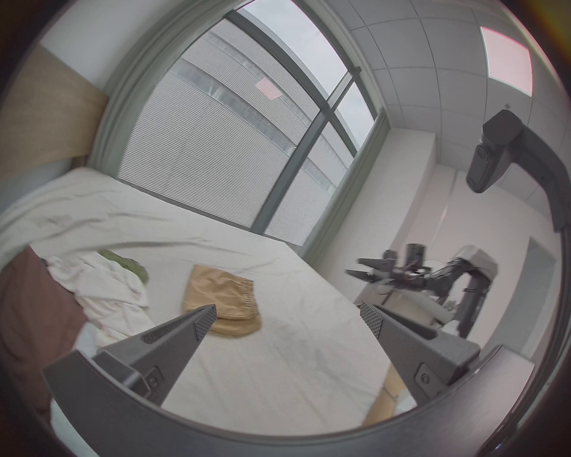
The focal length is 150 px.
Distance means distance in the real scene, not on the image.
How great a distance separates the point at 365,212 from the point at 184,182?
6.974 feet

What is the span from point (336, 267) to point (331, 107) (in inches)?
78.69

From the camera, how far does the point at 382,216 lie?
5.899 feet

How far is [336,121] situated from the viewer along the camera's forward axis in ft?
5.20

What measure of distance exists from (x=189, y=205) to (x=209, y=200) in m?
0.18

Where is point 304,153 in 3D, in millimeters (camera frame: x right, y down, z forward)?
(203, -779, 1482)

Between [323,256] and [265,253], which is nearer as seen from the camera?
[265,253]

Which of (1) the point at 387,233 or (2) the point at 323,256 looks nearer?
(1) the point at 387,233

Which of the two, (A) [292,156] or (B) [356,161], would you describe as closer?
(A) [292,156]

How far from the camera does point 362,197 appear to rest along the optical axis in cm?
205.7

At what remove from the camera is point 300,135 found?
1.52 meters

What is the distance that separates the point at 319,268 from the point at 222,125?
205.2cm

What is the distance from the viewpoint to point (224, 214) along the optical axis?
140.5cm

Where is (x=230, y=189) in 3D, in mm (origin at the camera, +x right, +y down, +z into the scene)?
(-498, -363, 1354)

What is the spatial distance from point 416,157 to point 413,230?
106.8 cm

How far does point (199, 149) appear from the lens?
105.0 cm

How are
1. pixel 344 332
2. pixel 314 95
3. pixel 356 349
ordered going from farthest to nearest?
pixel 314 95 → pixel 344 332 → pixel 356 349

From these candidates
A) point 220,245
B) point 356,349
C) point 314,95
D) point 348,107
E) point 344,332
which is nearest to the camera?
point 356,349

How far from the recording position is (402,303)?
185.7 centimetres

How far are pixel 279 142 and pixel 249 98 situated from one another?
51.3 centimetres

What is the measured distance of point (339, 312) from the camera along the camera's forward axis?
0.83m

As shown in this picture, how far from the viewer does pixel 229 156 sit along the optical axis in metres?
1.22

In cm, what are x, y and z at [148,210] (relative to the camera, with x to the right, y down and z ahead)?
(-76.0, -10.2, 67.6)
